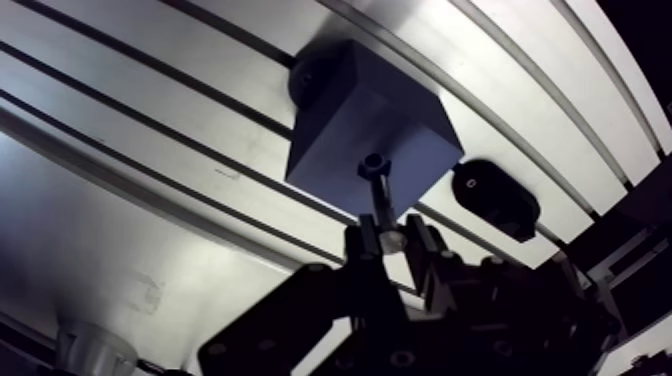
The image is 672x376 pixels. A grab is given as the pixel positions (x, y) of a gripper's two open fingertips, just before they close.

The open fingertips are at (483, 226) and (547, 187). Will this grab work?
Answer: Yes

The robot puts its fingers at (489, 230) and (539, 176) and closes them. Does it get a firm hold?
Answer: Yes

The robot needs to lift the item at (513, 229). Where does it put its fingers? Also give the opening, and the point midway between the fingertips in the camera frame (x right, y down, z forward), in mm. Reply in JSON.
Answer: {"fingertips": [[486, 228], [534, 174]], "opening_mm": 69, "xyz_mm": [164, 9, 305]}

